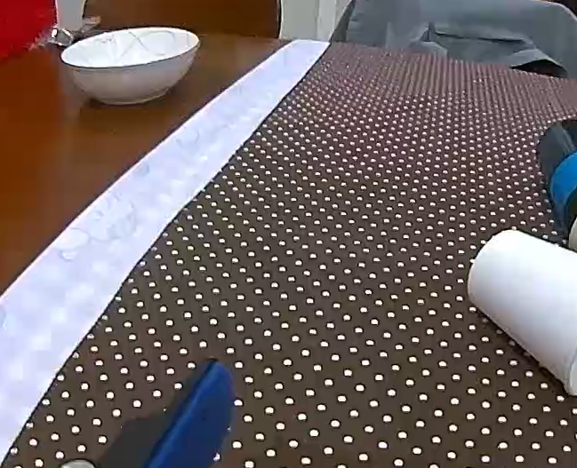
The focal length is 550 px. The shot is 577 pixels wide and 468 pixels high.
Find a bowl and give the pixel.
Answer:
(131, 64)

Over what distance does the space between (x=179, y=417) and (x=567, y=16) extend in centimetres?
107.6

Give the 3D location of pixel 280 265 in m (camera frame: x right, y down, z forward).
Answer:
(-0.005, 0.020, 0.358)

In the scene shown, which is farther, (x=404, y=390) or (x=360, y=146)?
(x=360, y=146)

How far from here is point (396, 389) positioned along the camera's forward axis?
270 mm

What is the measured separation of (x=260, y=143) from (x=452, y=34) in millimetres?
634

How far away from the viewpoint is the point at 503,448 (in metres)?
0.233

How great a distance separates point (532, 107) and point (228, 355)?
20.26 inches

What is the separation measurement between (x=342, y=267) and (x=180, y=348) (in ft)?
0.395

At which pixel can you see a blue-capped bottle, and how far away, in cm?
(575, 162), 37.3 cm

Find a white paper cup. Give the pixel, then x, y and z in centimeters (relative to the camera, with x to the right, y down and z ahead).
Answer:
(553,317), at (12.9, 4.3, 24.5)

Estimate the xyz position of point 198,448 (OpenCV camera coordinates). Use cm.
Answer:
(-1.9, 4.2, 10.1)

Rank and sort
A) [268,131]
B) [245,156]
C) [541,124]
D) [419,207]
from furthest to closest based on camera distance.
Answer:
1. [541,124]
2. [268,131]
3. [245,156]
4. [419,207]

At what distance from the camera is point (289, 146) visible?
504 mm

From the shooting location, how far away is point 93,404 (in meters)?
0.262

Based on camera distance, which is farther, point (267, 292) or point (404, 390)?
point (267, 292)

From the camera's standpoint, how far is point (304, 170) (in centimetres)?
46.5

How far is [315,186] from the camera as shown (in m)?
0.443

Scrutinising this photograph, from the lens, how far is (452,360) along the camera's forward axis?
286 millimetres

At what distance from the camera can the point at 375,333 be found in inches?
12.01
